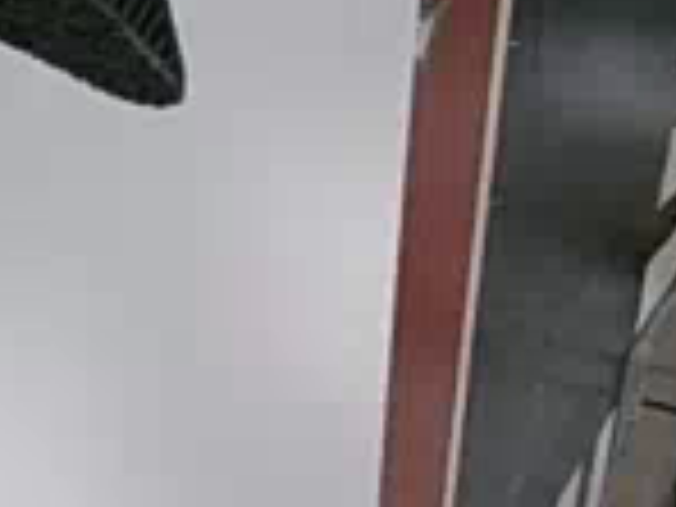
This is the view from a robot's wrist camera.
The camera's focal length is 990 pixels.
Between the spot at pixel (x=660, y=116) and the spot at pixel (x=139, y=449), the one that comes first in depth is the spot at pixel (x=139, y=449).
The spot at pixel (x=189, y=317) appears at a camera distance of 0.40m.
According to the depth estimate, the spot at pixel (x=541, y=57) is 3.50m from the camera.
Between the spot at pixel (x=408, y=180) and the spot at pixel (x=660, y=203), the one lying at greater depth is the spot at pixel (x=660, y=203).
